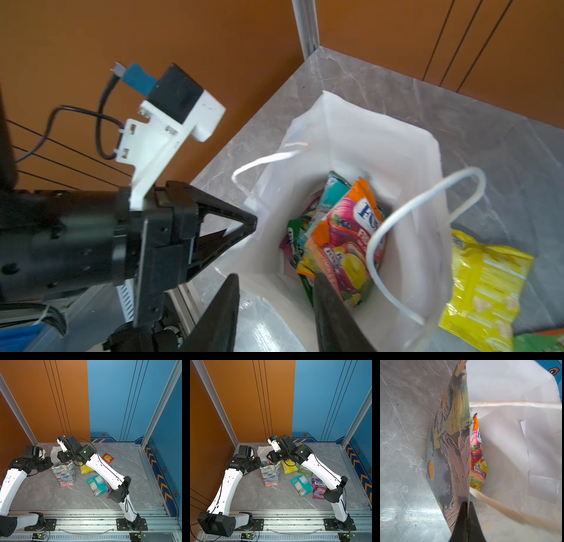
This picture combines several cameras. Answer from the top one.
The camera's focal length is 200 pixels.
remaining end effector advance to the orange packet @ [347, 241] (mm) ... 153
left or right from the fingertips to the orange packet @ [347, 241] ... right
